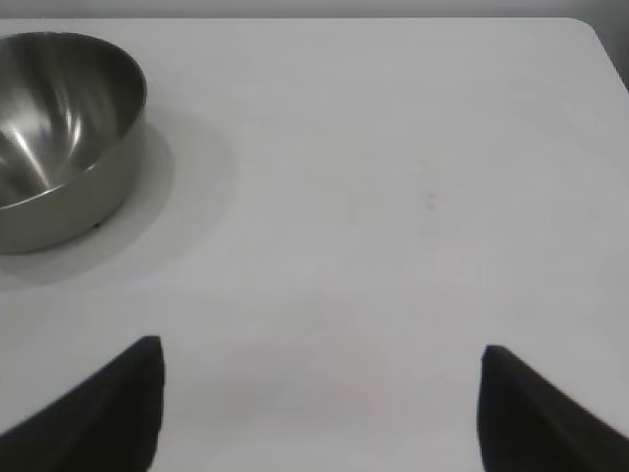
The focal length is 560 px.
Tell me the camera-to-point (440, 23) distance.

64.8 cm.

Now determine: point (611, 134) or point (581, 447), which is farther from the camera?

Point (611, 134).

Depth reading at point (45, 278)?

42.2 cm.

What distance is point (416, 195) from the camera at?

46.2 cm.

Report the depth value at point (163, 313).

39.6 cm.

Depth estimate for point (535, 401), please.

9.5 cm.

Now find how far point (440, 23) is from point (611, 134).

24.4 cm.

